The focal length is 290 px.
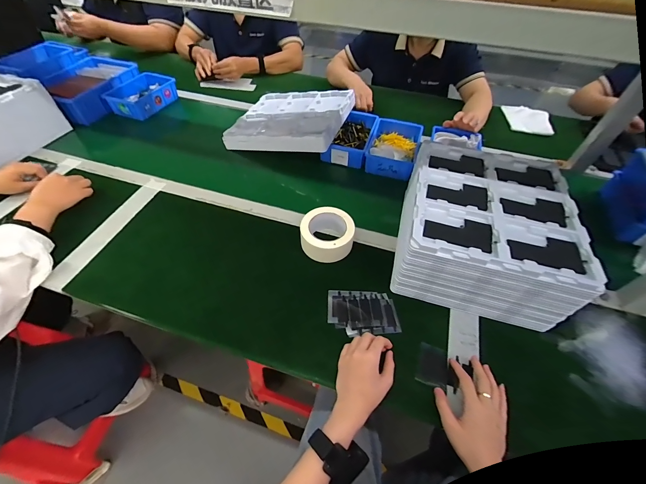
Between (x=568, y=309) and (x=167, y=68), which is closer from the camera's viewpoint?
(x=568, y=309)

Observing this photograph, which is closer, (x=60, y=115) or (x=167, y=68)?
(x=60, y=115)

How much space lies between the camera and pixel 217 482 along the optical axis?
3.362 ft

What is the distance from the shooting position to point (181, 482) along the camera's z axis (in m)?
1.012

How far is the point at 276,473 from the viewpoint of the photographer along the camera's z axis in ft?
3.293

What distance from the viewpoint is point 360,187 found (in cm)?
80.5

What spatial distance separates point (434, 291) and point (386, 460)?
0.974m

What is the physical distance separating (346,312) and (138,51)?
56.99 inches

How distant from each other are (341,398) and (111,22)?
1.537 m

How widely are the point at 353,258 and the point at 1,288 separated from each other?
622 millimetres

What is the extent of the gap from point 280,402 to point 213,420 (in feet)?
0.967

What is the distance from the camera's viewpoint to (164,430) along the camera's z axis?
1025 millimetres

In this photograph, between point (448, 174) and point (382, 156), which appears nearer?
point (448, 174)

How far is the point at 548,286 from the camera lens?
43.4 centimetres

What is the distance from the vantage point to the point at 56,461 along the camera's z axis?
0.778 metres

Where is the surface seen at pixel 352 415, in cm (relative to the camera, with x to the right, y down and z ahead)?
(4.0, 24.0, 39.8)

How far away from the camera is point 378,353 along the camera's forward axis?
17.31 inches

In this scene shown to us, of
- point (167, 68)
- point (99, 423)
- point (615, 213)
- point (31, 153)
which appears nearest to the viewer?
point (615, 213)

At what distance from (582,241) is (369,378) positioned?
0.399 m

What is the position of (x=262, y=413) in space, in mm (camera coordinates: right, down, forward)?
(-221, 623, 1041)

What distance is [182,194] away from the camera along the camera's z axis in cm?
70.3

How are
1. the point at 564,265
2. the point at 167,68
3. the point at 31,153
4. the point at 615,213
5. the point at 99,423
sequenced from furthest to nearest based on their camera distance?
the point at 167,68 → the point at 99,423 → the point at 31,153 → the point at 615,213 → the point at 564,265

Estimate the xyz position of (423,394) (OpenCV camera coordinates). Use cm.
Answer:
(15.3, 23.4, 44.0)
